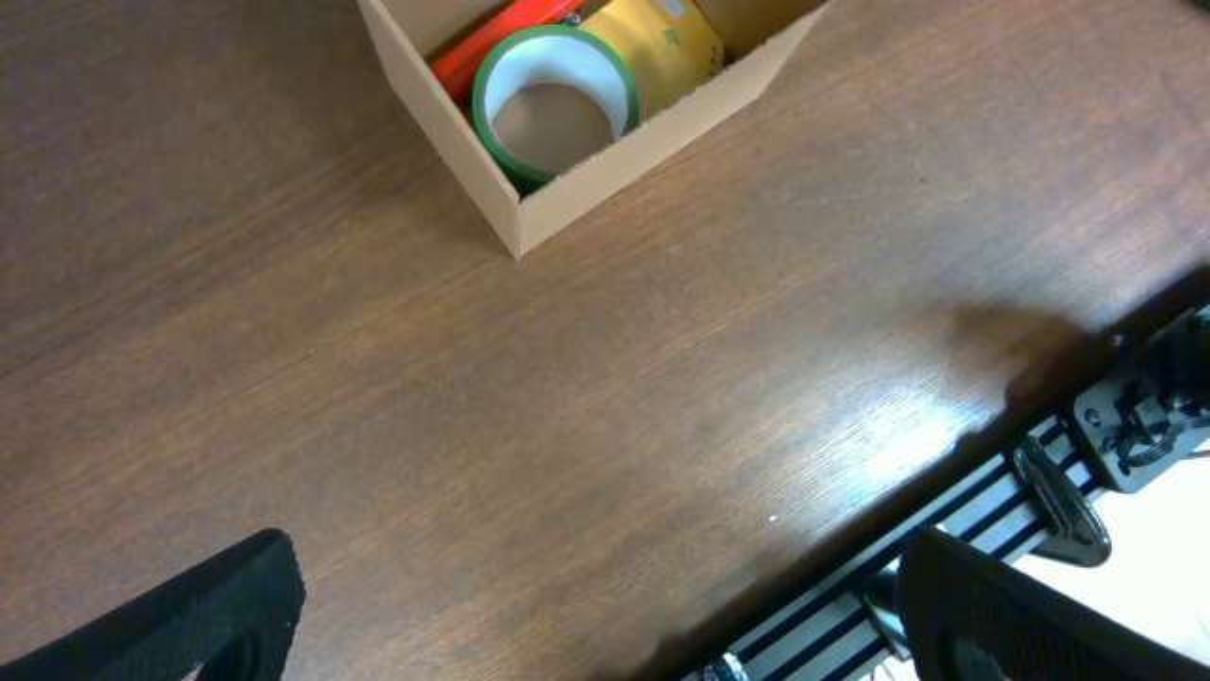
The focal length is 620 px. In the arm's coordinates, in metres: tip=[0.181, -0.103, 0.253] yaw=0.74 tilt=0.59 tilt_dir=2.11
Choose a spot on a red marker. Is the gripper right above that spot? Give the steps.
Red marker: pixel (456, 63)
Going straight down, the gripper lands at: (546, 454)
Error right in the image ≈ -0.055 m
Error up in the image ≈ 0.217 m
Image right, in the arm's axes = (cos(yaw), sin(yaw)) = (cos(0.74), sin(0.74)) = (0.738, 0.674)
Image up, in the arm's axes = (-sin(yaw), cos(yaw)) = (-0.674, 0.738)
Move = error right · image right + error up · image up = -0.055 · (0.738, 0.674) + 0.217 · (-0.674, 0.738) = (-0.187, 0.123) m
New position = tip + move = (0.181, -0.103) + (-0.187, 0.123) = (-0.006, 0.020) m
Distance to move = √((-0.187)² + 0.123²) = 0.224 m
Lined up (within 0.02 m)? 0.224 ≥ 0.02, so no
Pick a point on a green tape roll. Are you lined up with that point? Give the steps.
Green tape roll: pixel (543, 55)
Going straight down, the gripper lands at: (546, 454)
Error right in the image ≈ -0.007 m
Error up in the image ≈ 0.225 m
Image right, in the arm's axes = (cos(yaw), sin(yaw)) = (cos(0.74), sin(0.74)) = (0.738, 0.674)
Image up, in the arm's axes = (-sin(yaw), cos(yaw)) = (-0.674, 0.738)
Move = error right · image right + error up · image up = -0.007 · (0.738, 0.674) + 0.225 · (-0.674, 0.738) = (-0.157, 0.161) m
New position = tip + move = (0.181, -0.103) + (-0.157, 0.161) = (0.024, 0.058) m
Distance to move = √((-0.157)² + 0.161²) = 0.225 m
Lined up (within 0.02 m)? 0.225 ≥ 0.02, so no
